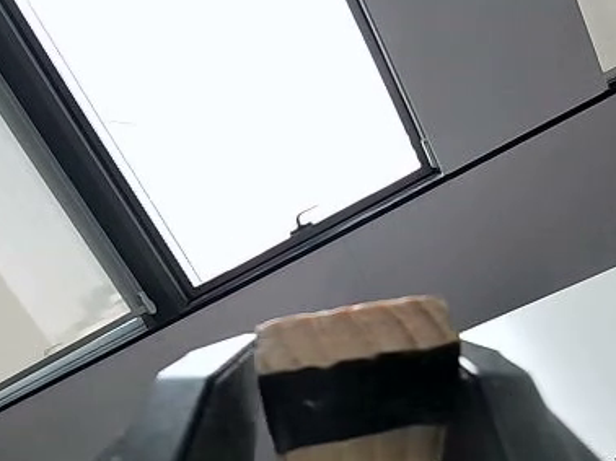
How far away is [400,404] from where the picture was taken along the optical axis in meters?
0.08

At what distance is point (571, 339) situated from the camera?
2.121 ft

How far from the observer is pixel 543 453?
0.191 feet

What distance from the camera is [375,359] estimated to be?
78mm

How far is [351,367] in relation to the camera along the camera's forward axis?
3.06 inches

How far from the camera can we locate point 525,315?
79.6cm

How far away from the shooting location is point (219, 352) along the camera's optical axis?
0.09 meters

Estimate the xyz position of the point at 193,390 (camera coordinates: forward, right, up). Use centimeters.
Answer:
(7.3, -1.7, -2.4)

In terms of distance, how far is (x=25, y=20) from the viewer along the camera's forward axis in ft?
5.18

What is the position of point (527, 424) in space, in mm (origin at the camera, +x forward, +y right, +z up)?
(62, 30, -26)

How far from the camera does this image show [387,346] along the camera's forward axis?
0.258 feet

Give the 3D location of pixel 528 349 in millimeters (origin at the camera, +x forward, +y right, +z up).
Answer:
(682, 325, -172)
